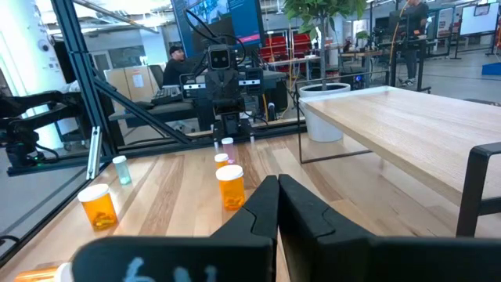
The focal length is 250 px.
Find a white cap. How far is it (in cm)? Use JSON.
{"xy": [230, 172], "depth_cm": 42.4}
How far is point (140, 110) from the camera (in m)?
0.707
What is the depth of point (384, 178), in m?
0.474
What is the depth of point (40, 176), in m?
0.705
